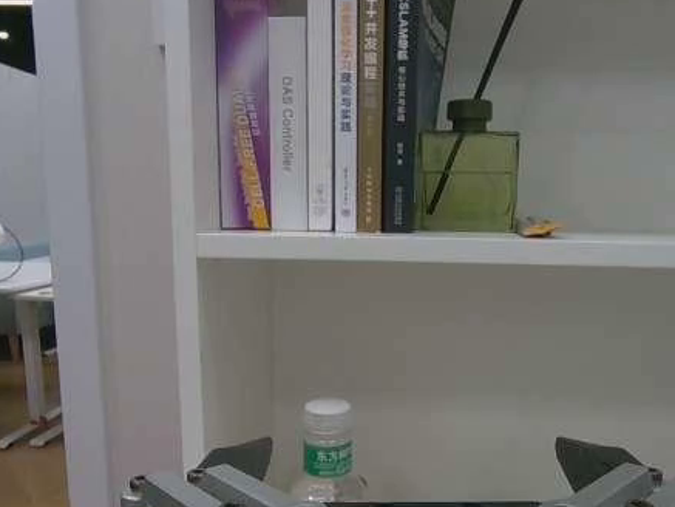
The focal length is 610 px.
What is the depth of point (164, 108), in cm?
68.1
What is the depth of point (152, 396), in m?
0.747
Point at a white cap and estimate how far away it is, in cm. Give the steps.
Pixel: (325, 416)
Opposite edges: (305, 416), (349, 416)
Span in the image = 349 - 305 = 44 px
Real span ≈ 3.6 cm
Depth = focal length · real span / span in the image = 610 · 3.6 / 44 = 49.9 cm
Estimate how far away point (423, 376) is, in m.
0.716
